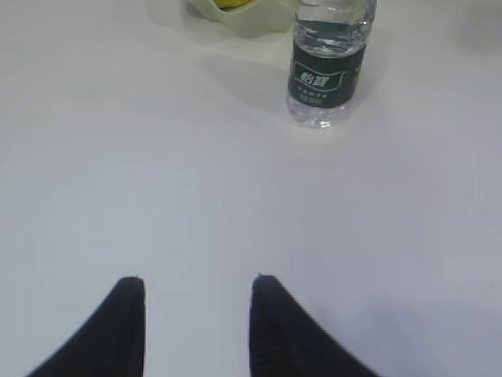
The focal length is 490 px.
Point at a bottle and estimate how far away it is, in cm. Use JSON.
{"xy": [335, 15], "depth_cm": 36.8}
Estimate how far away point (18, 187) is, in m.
0.435
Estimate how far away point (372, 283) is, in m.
0.357
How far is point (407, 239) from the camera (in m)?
0.377
